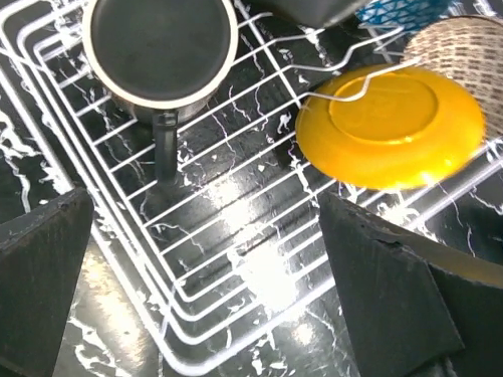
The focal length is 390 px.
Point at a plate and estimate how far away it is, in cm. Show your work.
Position in the image: (415, 129)
Endpoints: (308, 159), (479, 106)
Size in the image = sqrt((479 - 308)^2 + (159 - 106)^2) = 179 px
Actual size: about 14.2 cm
Depth = focal length * actual size / size in the image = 390 * 14.2 / 179 = 30.9 cm
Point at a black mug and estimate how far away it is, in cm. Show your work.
Position in the image: (161, 23)
Endpoints: (83, 27), (214, 92)
Size in the image = sqrt((214 - 83)^2 + (92 - 27)^2) = 146 px
Actual size: about 9.4 cm
Depth = focal length * actual size / size in the image = 390 * 9.4 / 146 = 25.1 cm
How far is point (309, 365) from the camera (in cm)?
38.8
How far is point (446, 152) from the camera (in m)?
0.292
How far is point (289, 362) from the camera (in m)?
0.386
